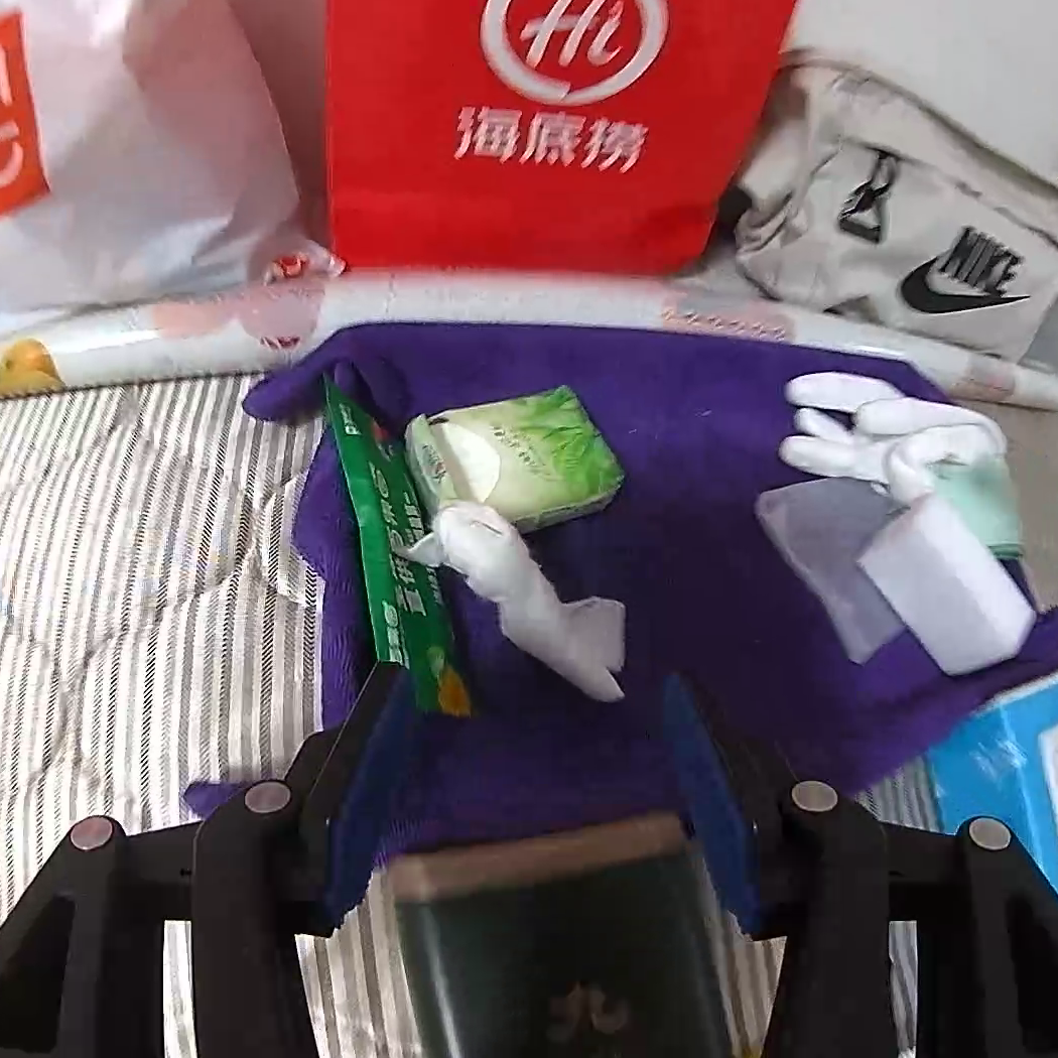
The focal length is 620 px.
from the camera's view, the long green packet is, relative to the purple towel at pixel (701, 465), on the left.
Left/right direction to push the long green packet to the dark green box at pixel (570, 959): right.
Toward the dark green box at pixel (570, 959), the white glove must move in the image in this vertical direction: down.
Vertical direction of the purple towel at pixel (701, 465) from the red paper bag at pixel (550, 43) in the frame: down
In terms of distance from the viewer, the dark green box at pixel (570, 959) is, compared with the green tissue pack, closer.
the on-screen vertical direction for getting the green tissue pack to the red paper bag at pixel (550, 43) is up
From the camera's view, relative to the green tissue pack, the purple towel at pixel (701, 465) is on the right.
